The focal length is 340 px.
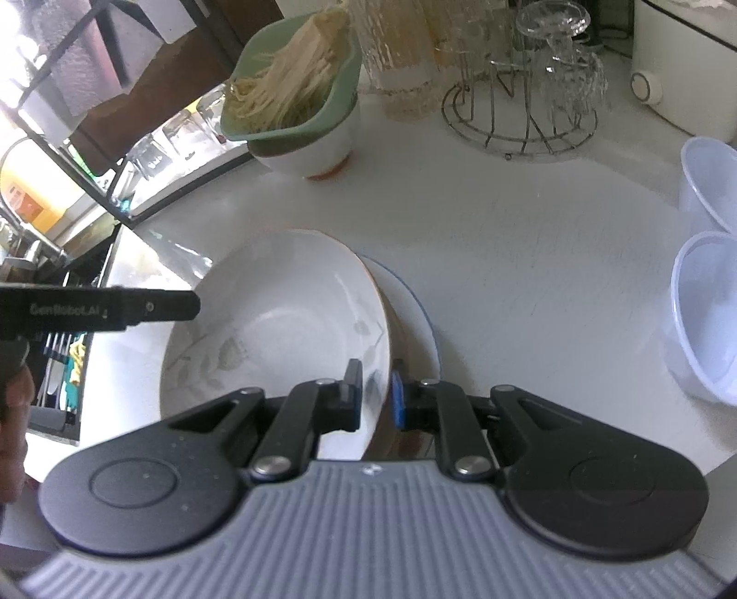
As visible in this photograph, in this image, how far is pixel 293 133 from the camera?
0.829 feet

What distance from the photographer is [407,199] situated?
0.969 ft

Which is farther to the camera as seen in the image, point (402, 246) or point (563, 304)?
point (402, 246)

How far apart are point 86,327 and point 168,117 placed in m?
0.40

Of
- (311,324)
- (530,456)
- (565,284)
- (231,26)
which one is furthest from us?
(231,26)

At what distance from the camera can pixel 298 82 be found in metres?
0.24

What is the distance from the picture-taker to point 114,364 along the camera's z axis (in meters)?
0.32

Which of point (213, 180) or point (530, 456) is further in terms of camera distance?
point (213, 180)

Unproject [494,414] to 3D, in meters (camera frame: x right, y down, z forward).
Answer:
(0.032, 0.035, 0.082)

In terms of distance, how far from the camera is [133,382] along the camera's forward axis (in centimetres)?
29.5

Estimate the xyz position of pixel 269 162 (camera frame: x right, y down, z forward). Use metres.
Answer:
(-0.097, -0.111, 0.294)

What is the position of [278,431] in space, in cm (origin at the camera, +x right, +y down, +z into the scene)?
(-2.1, 3.2, 6.7)

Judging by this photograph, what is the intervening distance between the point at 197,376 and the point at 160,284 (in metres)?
0.21

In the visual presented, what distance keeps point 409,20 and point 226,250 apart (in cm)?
32.0

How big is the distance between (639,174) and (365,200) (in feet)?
0.88

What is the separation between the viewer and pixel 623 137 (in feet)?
0.85

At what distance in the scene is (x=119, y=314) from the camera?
0.417ft

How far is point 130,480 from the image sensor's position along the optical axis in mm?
41

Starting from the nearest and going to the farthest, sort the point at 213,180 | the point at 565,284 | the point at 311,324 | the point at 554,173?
1. the point at 311,324
2. the point at 565,284
3. the point at 554,173
4. the point at 213,180

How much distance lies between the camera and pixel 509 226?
0.834 ft

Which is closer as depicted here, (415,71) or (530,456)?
(530,456)

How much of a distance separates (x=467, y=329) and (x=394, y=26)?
323 mm

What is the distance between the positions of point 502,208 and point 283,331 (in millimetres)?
195
